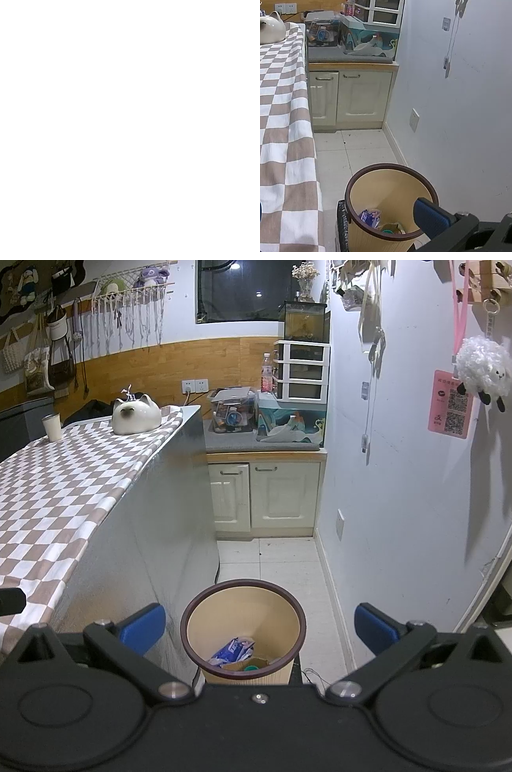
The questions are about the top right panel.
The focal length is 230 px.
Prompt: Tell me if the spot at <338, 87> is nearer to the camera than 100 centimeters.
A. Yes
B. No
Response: B

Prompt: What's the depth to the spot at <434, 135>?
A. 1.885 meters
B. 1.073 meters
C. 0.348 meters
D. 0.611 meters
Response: B

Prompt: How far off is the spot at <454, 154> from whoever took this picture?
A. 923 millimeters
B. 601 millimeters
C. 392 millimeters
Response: A

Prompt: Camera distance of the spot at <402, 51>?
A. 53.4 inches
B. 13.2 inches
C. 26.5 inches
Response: A

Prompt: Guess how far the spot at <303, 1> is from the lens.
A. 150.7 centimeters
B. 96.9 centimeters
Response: A

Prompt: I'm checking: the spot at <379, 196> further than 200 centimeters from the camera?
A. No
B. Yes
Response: A

